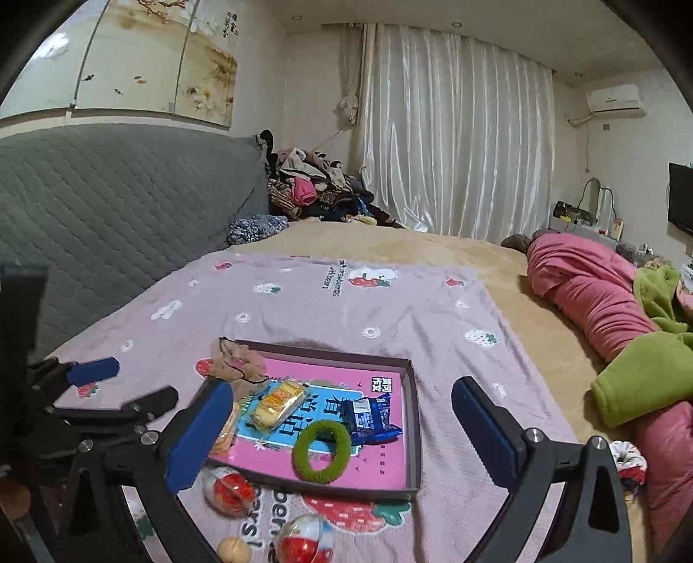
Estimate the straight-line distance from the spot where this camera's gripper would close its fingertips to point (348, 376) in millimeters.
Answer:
302

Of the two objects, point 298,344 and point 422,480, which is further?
point 298,344

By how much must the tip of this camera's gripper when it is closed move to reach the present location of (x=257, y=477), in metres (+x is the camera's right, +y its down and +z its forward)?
(-0.098, 0.159, 0.110)

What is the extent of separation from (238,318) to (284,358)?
167mm

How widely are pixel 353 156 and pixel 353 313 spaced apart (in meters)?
2.284

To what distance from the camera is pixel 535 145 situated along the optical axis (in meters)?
1.922

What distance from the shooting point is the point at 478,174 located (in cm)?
217.5

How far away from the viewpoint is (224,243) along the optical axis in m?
1.170

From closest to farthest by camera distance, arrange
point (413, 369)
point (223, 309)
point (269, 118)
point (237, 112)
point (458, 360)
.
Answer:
point (413, 369)
point (458, 360)
point (223, 309)
point (237, 112)
point (269, 118)

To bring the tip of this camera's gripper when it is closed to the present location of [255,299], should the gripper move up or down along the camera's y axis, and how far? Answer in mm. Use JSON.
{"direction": "up", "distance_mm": 46}

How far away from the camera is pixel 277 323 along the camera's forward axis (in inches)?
20.91

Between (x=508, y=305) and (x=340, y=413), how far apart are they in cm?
60.7

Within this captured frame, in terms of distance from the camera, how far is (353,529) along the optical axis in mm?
201

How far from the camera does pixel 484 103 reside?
71.88 inches

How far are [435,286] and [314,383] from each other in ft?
1.627

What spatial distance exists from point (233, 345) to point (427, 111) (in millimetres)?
2619

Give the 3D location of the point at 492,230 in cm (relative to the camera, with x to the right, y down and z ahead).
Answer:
(155.0, -76.2, 240.9)

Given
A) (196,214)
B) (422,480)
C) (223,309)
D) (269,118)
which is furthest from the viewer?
(269,118)

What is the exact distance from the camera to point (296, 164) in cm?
177.9

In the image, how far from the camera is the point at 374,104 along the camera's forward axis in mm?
1982

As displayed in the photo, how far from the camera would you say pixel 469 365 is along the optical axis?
435 millimetres

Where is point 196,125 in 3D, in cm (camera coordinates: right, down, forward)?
(-83.1, -99.7, 107.3)

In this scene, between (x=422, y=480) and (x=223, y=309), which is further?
(x=223, y=309)

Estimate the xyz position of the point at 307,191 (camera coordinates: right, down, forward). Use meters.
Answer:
(-0.244, -0.733, 1.636)

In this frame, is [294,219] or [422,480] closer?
[422,480]

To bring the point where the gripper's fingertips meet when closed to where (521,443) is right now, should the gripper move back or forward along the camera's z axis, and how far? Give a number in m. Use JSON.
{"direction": "back", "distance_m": 0.066}

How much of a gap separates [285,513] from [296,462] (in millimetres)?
65
